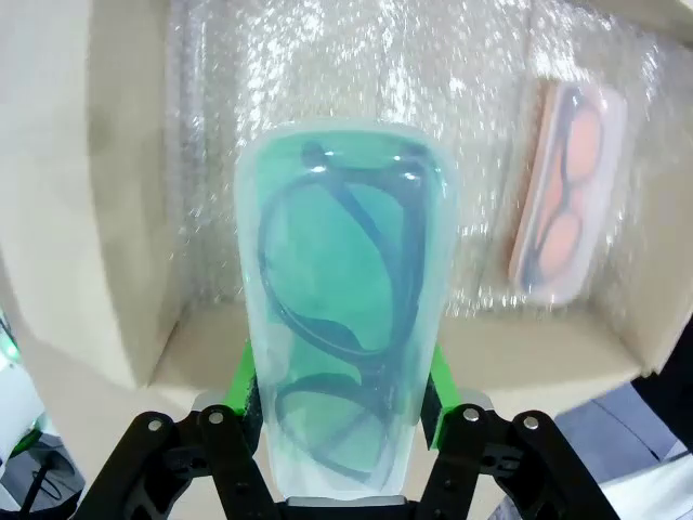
Compare the mint green case near [343, 313] with the spot at [479, 348]: which one is closer to the camera? Reply in plain English.
Answer: The mint green case near [343, 313], by the look of it.
Compare the spot at [57, 411] with the spot at [336, 446]: which one is closer to the camera? Tell me briefly.
Answer: The spot at [336, 446], by the look of it.
Compare the spot at [274, 251] with the spot at [665, 119]: which one is closer to the camera? Tell me briefly.
Answer: The spot at [274, 251], by the look of it.
Compare the spot at [471, 75] with the spot at [255, 280]: which one is closer to the camera? Tell me briefly.
Answer: The spot at [255, 280], by the look of it.
In three-dimensional space, how far apart are the spot at [336, 446] and the mint green case near [343, 313]? Tell me briefly.
Answer: Roughly 56mm.
Any idea how far the spot at [479, 348] is from the spot at [274, 251]? Answer in a sentence.
Answer: That's roughly 196mm.
